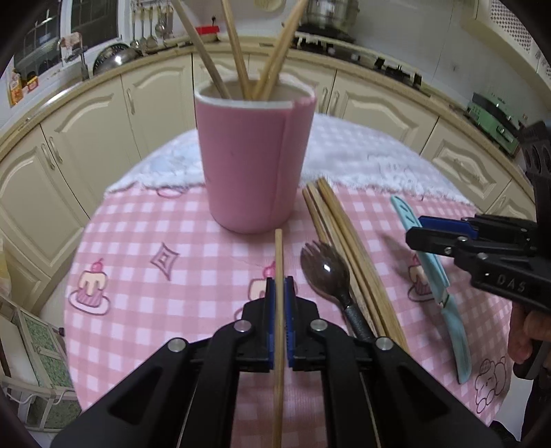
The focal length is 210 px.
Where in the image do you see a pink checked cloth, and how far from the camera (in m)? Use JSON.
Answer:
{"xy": [172, 276], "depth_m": 0.146}

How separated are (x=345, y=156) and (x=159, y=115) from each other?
109.0 cm

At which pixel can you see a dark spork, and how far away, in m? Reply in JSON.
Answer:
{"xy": [325, 272], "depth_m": 0.151}

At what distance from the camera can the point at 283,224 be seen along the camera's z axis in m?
0.189

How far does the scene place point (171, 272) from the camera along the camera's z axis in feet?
0.487

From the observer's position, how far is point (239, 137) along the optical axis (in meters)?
0.109

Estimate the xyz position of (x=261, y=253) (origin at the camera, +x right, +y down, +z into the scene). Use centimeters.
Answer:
(-1.3, 1.8, 16.9)

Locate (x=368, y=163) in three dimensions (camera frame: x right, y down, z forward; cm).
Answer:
(12.5, -9.3, 26.4)

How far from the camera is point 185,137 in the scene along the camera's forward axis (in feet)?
0.862

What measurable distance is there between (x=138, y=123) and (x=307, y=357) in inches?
46.52

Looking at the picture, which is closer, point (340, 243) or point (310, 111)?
point (310, 111)

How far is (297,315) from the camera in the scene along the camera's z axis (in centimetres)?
8.5

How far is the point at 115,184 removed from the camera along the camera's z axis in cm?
19.5

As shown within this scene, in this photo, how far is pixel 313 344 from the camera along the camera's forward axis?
0.236 ft

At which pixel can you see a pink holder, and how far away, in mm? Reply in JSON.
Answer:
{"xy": [253, 162], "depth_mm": 122}

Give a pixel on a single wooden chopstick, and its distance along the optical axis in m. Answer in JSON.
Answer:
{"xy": [279, 255], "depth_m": 0.134}

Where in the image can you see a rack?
(34, 362)

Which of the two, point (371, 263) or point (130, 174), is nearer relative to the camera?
point (371, 263)

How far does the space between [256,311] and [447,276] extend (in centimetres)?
20.9

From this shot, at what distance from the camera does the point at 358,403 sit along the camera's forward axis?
41 mm

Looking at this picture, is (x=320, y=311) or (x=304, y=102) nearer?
(x=304, y=102)

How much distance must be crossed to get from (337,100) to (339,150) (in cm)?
58.1
